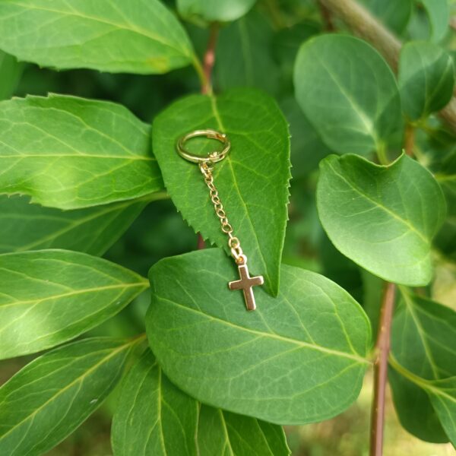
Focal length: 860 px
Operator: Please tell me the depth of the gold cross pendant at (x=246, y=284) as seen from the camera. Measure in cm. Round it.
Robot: 18 cm
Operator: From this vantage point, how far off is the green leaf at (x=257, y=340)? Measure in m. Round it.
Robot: 0.18 m
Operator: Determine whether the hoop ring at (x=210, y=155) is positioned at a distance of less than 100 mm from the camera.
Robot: no
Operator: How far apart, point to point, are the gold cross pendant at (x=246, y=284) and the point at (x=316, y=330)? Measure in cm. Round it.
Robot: 2 cm
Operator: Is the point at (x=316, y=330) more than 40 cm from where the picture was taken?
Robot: no
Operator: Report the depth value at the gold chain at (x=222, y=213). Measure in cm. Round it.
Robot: 19 cm
